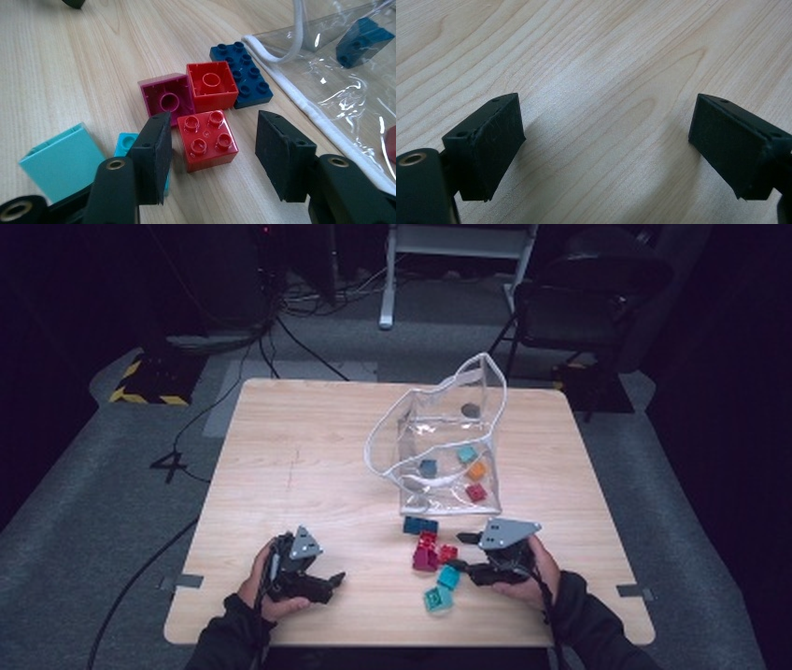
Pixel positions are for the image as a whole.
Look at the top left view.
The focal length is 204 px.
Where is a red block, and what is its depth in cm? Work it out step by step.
Location: (208, 138)
Opposite edges: (203, 113), (214, 165)
Apparent size = sqrt((214 - 203)**2 + (165 - 113)**2) = 53 px
Physical size ~ 3.4 cm
Depth = focal length * physical size / apparent size = 204 * 3.4 / 53 = 13.1 cm
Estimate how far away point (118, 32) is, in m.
0.197
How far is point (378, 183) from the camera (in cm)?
13.5
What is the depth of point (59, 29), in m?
0.192
